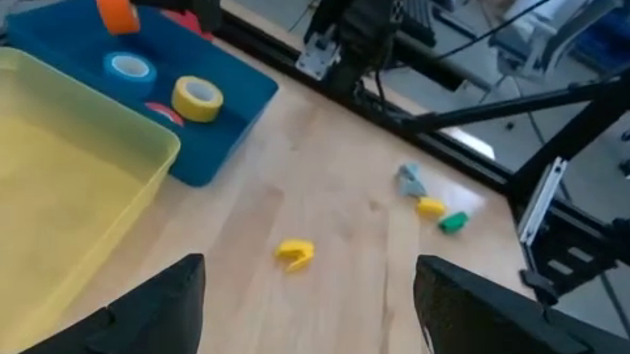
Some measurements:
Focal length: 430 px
- If I draw an arrow from the orange tape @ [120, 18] to the gripper, does it point right or left?
- Right.
- In the camera image, does the orange tape fail to be on the gripper's right?
- Yes.
- With y measured upward from the image's bottom edge, which of the orange tape or the yellow roll comes first when sorting by y descending?
- The orange tape.
- Which image half, left or right, should the arm drop a lid in so it is on the other side from the yellow roll?
- Right.
- Would the centre of the photo get closer to the yellow roll if the yellow roll were nudged slightly rightward?
- Yes.
